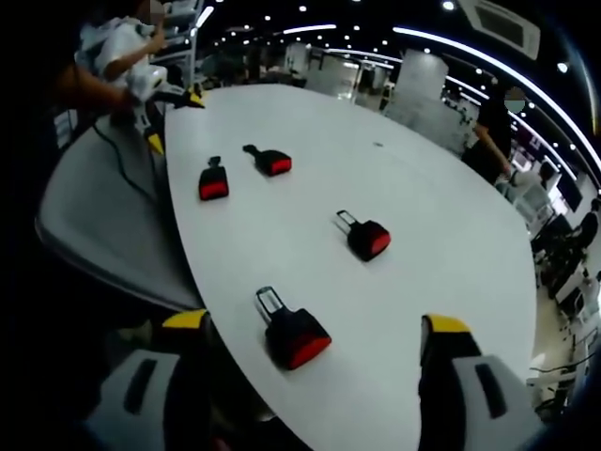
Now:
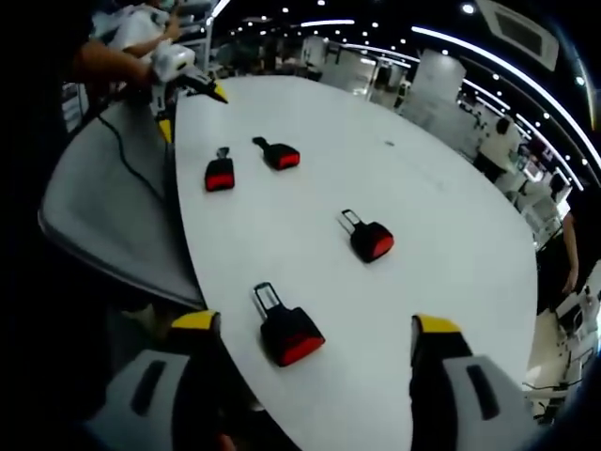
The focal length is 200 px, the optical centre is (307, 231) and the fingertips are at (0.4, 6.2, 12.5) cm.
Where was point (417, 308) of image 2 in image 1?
[419, 305]
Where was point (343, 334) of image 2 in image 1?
[348, 334]
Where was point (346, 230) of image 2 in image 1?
[342, 231]
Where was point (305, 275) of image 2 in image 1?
[305, 277]
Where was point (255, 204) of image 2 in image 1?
[251, 210]
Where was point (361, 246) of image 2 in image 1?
[358, 245]
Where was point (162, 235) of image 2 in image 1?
[160, 245]
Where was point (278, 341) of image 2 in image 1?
[284, 344]
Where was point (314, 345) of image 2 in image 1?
[320, 346]
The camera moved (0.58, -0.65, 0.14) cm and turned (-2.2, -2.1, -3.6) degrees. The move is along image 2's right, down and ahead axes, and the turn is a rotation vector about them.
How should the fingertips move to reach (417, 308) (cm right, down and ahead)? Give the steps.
Match in image 1: (419, 305)
Lens distortion: too large to triangulate
Estimated depth ~ 22.1 cm
Right of the camera ~ 14.6 cm
Down from the camera ~ 10.3 cm
Offset = (right, down, depth) - fingertips = (14.6, 10.3, 22.1) - (0.4, 6.2, 12.5) = (14.2, 4.1, 9.6) cm
Would the fingertips close on that exact spot? no
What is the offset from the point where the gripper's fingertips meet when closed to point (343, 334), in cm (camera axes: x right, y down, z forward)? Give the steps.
Match in image 1: (348, 334)
Lens distortion: too large to triangulate
Estimated depth ~ 19.1 cm
Right of the camera ~ 3.9 cm
Down from the camera ~ 11.1 cm
Offset = (right, down, depth) - fingertips = (3.9, 11.1, 19.1) - (0.4, 6.2, 12.5) = (3.5, 4.9, 6.6) cm
Would the fingertips close on that exact spot? no
